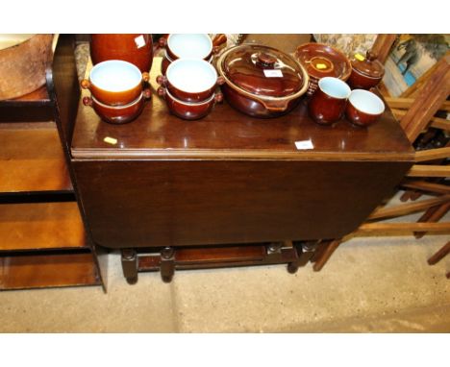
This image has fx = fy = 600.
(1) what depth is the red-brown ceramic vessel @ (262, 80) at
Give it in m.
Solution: 1.383 meters.
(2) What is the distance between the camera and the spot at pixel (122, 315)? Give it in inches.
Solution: 71.1 inches.
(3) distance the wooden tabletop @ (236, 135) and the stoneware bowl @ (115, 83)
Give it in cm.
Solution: 29.9 centimeters.
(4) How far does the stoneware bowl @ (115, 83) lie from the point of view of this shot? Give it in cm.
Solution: 136.0 centimeters.
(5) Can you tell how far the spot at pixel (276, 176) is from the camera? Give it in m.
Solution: 1.405 meters.
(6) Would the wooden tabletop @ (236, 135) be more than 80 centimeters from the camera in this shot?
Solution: Yes.
